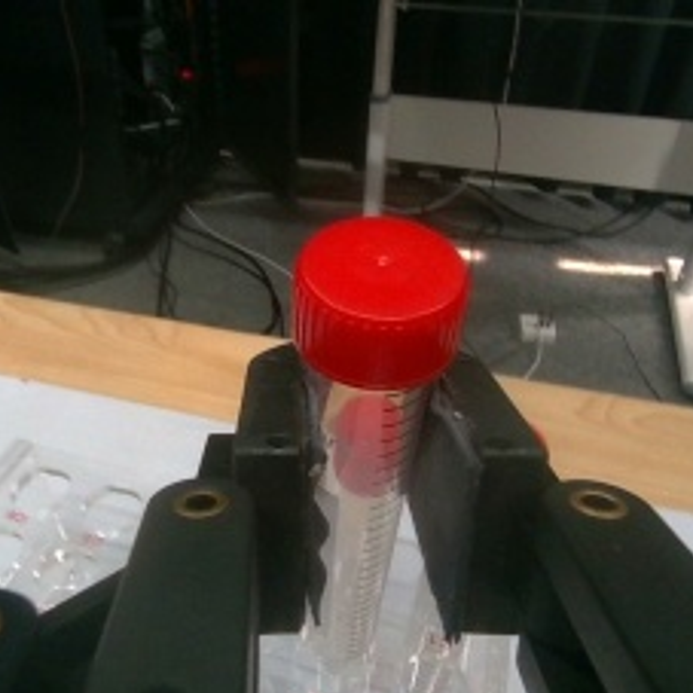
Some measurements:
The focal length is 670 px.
For a 3.5 centimeters opening, is the red cap located at [380, 297] narrow enough? Write 1 for yes and 0 for no.
1
